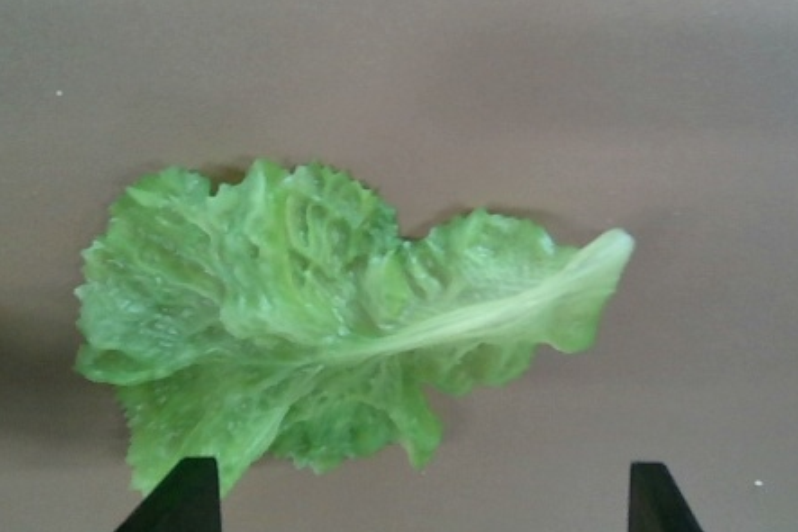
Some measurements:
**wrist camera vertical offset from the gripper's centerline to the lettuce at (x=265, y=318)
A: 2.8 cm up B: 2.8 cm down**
A

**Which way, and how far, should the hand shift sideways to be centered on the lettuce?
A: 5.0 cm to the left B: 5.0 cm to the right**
A

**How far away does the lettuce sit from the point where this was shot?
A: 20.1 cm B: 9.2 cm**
A

